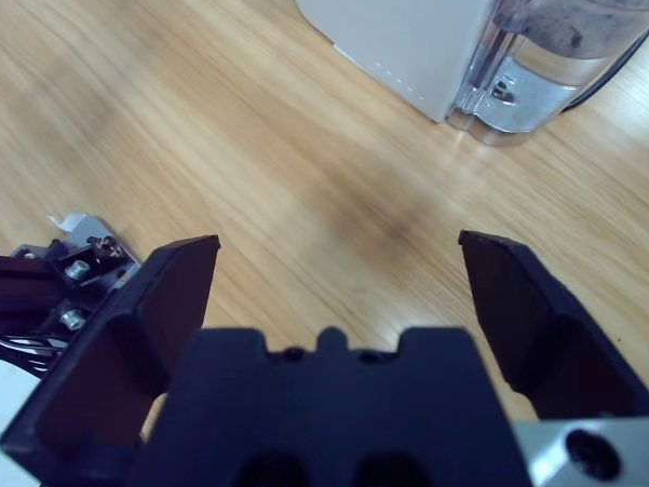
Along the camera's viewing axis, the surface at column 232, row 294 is 28 centimeters out.
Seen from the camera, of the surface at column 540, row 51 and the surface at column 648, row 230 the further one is the surface at column 648, row 230.
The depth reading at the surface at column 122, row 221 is 31 centimeters.
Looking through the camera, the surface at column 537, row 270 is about 8 centimeters away.
